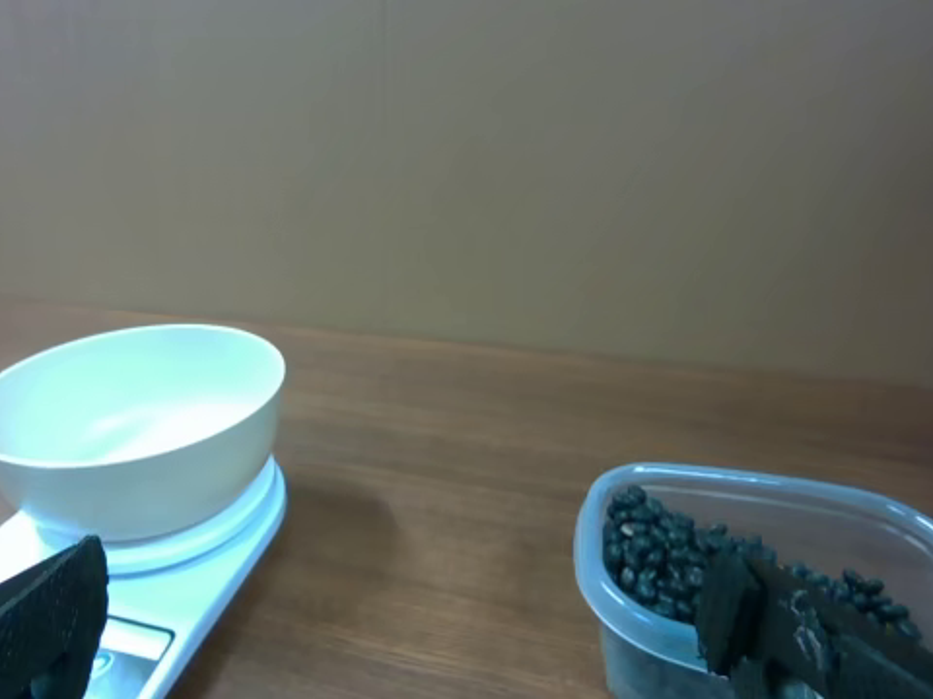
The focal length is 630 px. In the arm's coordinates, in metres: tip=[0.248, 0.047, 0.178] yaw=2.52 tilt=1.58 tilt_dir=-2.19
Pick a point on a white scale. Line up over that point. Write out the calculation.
White scale: pixel (175, 571)
Going straight down, the gripper lands: below the image
Error right in the image ≈ -0.125 m
Error up in the image ≈ 0.175 m
Image right, in the arm's axes = (cos(yaw), sin(yaw)) = (cos(2.52), sin(2.52)) = (-0.813, 0.582)
Image up, in the arm's axes = (-sin(yaw), cos(yaw)) = (-0.582, -0.813)
Move = error right × image right + error up × image up = -0.125 × (-0.813, 0.582) + 0.175 × (-0.582, -0.813) = (0.000, -0.215) m
Goal = tip + move = (0.248, 0.047) + (0.000, -0.215) = (0.248, -0.168) m
Distance to move = √(0.000² + (-0.215)²) = 0.215 m
Lined up before the move (within 0.02 m)? 0.215 ≥ 0.02, so no
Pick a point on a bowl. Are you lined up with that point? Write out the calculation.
Bowl: pixel (119, 428)
Going straight down, the gripper lands: below the image
Error right in the image ≈ -0.192 m
Error up in the image ≈ 0.273 m
Image right, in the arm's axes = (cos(yaw), sin(yaw)) = (cos(2.52), sin(2.52)) = (-0.813, 0.582)
Image up, in the arm's axes = (-sin(yaw), cos(yaw)) = (-0.582, -0.813)
Move = error right × image right + error up × image up = -0.192 × (-0.813, 0.582) + 0.273 × (-0.582, -0.813) = (-0.003, -0.334) m
Goal = tip + move = (0.248, 0.047) + (-0.003, -0.334) = (0.245, -0.287) m
Distance to move = √((-0.003)² + (-0.334)²) = 0.334 m
Lined up (within 0.02 m)? 0.334 ≥ 0.02, so no
